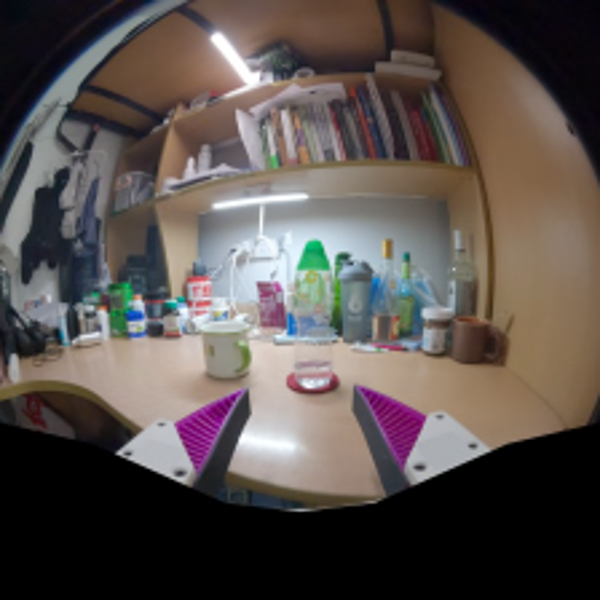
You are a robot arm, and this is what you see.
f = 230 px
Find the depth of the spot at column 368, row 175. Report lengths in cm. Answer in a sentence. The distance between the camera and the spot at column 368, row 175 comes out to 53.7 centimetres.
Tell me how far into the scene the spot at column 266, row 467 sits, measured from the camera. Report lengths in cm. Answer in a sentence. The z-distance from the camera to the spot at column 266, row 467 is 18.4 centimetres.
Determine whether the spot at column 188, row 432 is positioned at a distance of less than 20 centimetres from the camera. yep
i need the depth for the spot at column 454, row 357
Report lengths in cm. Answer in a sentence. The range from the camera to the spot at column 454, row 357 is 42.5 centimetres.
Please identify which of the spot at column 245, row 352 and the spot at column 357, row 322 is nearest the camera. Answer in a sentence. The spot at column 245, row 352 and the spot at column 357, row 322 differ in depth, and the closer of them is the spot at column 245, row 352.
